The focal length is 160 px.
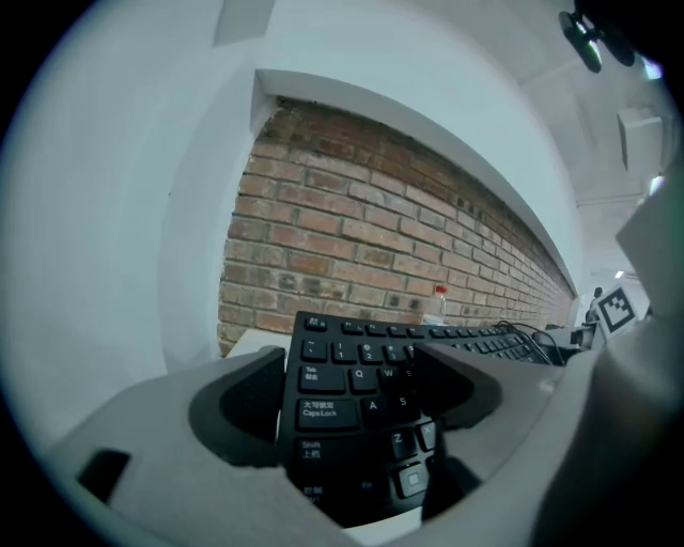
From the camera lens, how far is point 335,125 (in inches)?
15.53

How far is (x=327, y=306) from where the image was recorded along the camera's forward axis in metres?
0.440

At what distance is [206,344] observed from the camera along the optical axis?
0.329 metres

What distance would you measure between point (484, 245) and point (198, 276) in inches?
38.66

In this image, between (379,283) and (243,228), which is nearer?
(243,228)

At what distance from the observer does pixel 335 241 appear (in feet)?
1.411

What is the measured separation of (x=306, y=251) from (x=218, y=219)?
9.37 inches

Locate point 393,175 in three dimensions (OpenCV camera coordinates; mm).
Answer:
(145, -299, 452)

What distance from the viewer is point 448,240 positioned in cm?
52.0

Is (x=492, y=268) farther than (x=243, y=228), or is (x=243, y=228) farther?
(x=492, y=268)

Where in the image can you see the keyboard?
(363, 385)

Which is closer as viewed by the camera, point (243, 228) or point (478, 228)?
point (243, 228)

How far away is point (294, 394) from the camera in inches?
2.87

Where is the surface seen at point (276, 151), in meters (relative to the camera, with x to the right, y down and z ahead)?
(-0.198, -0.336, 0.369)

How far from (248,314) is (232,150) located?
0.426m

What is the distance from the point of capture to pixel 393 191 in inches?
17.99

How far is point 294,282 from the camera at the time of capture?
41.5 cm

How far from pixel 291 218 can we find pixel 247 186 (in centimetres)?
15.4
